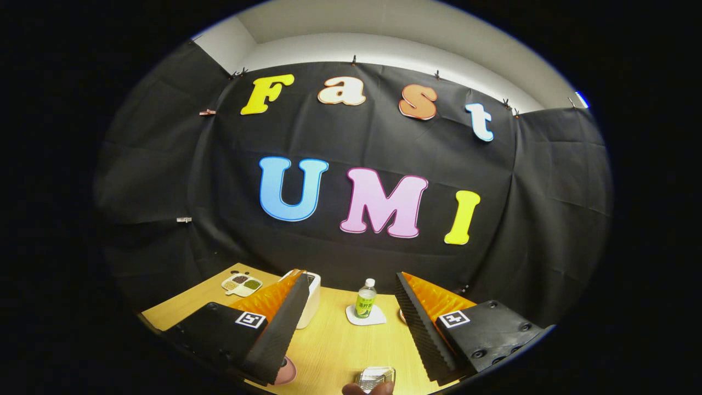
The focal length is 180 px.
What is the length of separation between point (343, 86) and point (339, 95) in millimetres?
69

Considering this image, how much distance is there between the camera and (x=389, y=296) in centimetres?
72.4

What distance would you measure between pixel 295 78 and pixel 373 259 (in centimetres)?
115.6

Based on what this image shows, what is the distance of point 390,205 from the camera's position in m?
0.763

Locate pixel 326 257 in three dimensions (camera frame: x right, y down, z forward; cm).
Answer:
(-13.8, 28.1, 80.5)

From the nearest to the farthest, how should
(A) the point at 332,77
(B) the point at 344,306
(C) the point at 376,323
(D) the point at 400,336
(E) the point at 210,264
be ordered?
(D) the point at 400,336
(C) the point at 376,323
(B) the point at 344,306
(A) the point at 332,77
(E) the point at 210,264

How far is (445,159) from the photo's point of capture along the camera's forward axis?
0.742 metres

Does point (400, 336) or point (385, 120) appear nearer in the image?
point (400, 336)

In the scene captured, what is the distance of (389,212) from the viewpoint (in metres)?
0.766

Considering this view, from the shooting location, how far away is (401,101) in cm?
71.5

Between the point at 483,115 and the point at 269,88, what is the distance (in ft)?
4.016

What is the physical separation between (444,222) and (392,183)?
32.9 cm

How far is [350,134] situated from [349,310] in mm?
839

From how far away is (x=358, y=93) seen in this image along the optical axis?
0.714 m

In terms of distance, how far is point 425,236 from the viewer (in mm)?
782

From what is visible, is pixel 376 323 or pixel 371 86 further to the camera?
pixel 371 86

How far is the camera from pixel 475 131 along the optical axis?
0.715m

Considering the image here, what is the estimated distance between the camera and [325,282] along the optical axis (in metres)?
0.824

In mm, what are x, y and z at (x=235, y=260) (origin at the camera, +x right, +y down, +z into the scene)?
(-732, 391, 865)

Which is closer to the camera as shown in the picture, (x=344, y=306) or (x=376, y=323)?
(x=376, y=323)

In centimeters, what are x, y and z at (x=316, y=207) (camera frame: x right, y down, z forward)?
(-17.0, 1.4, 77.6)

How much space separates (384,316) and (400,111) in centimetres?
100.9

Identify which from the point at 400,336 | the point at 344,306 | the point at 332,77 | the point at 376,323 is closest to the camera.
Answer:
the point at 400,336
